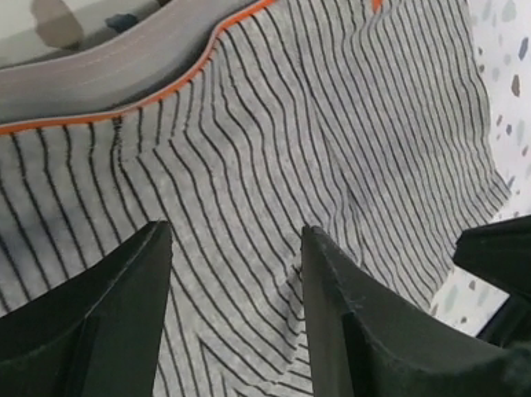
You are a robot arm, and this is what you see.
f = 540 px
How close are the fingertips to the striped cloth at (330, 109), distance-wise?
106 mm

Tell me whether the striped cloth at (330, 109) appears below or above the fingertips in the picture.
above

